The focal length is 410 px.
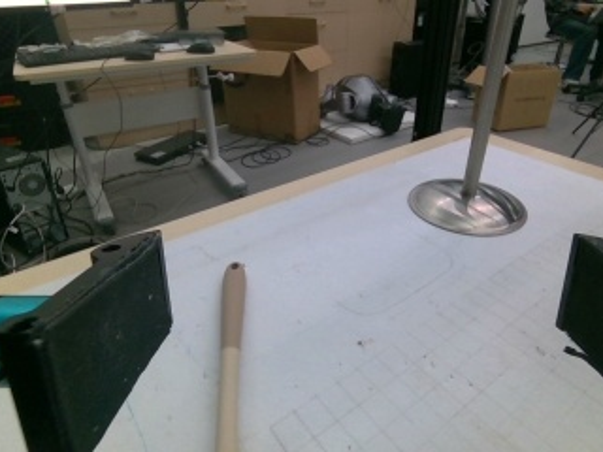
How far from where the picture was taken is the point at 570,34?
134.55 inches

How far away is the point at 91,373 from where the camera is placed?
0.210 feet

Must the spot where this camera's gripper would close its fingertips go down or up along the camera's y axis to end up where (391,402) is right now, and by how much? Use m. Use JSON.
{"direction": "down", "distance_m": 0.118}

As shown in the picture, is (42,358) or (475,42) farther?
(475,42)

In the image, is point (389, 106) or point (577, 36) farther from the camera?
point (577, 36)

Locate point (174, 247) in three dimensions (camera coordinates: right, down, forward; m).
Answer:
(-0.139, 0.024, 0.455)

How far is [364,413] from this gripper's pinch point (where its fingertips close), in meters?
0.21

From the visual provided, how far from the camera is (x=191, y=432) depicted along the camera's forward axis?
270 millimetres

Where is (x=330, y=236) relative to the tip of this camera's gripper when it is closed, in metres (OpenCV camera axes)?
(0.018, 0.006, 0.357)

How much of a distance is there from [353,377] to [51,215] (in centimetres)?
154.0

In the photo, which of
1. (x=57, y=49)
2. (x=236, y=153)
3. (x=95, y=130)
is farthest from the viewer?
(x=236, y=153)

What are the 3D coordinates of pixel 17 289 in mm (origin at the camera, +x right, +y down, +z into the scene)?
(-272, 61, 402)

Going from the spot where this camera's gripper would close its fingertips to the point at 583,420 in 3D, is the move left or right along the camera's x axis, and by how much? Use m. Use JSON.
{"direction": "right", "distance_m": 0.176}

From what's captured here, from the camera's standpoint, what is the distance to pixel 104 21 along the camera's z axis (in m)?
2.17

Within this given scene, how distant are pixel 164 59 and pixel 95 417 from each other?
1.54 metres

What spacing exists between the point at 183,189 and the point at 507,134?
6.721ft

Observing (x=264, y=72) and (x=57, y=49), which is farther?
(x=264, y=72)

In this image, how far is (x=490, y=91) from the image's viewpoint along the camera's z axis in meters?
0.44

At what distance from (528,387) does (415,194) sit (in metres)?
0.30

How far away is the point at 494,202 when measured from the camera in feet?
1.72

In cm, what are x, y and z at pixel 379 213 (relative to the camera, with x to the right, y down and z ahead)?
(9.9, -1.6, 51.2)

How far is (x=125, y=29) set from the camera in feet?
7.35

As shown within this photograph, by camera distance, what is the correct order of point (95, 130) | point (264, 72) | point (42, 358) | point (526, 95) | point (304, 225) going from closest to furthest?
point (42, 358) → point (304, 225) → point (95, 130) → point (264, 72) → point (526, 95)

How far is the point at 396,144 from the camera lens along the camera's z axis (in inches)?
93.76

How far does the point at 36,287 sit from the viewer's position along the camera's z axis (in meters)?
0.40

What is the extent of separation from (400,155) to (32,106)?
2.39 m

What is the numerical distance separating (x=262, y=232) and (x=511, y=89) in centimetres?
259.6
